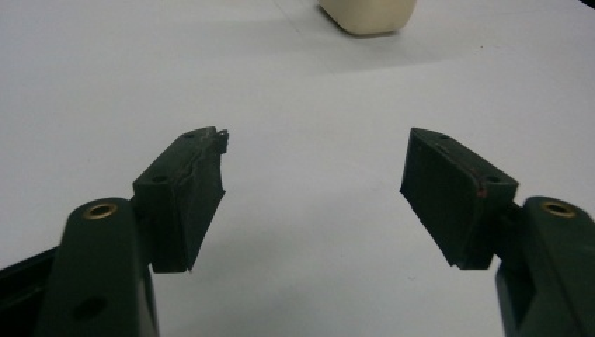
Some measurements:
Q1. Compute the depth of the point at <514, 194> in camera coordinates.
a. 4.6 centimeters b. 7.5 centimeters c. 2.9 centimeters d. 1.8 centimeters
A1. b

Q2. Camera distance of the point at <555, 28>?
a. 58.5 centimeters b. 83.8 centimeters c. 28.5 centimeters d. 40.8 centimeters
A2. d

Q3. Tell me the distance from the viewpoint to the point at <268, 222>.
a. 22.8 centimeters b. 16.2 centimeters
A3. b

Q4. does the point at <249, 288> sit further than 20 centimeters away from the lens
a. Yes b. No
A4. b

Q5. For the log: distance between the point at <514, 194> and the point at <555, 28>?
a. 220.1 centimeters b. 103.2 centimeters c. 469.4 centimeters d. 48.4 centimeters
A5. d

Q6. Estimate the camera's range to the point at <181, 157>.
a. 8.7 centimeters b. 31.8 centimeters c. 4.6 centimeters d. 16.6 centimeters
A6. a

